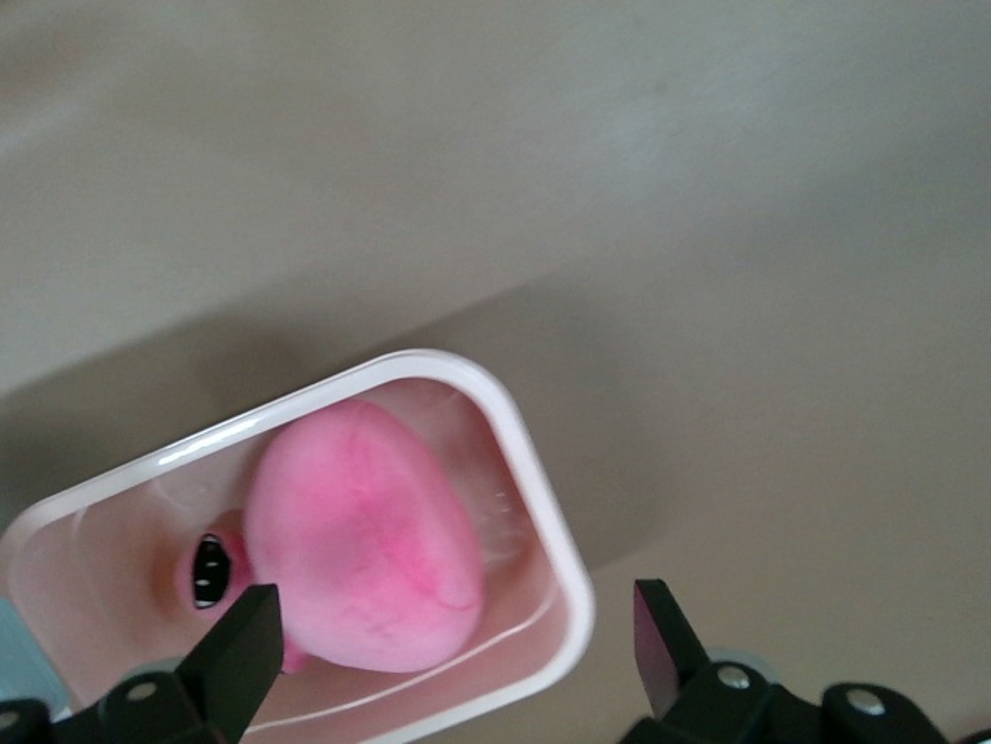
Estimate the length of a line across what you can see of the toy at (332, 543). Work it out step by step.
True size ≈ 16.8 cm
Edges: (253, 482), (462, 645)
Apparent size = √((462 − 253)² + (645 − 482)²) = 265 px
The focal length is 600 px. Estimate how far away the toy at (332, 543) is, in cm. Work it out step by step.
Distance from the camera = focal length × true size / apparent size = 600 × 16.8 / 265 = 38.0 cm
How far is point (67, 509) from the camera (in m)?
0.336
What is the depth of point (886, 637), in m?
0.549
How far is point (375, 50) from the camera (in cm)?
41.9
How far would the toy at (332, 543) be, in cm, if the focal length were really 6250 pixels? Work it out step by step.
Distance from the camera = focal length × true size / apparent size = 6250 × 16.8 / 265 = 396.2 cm
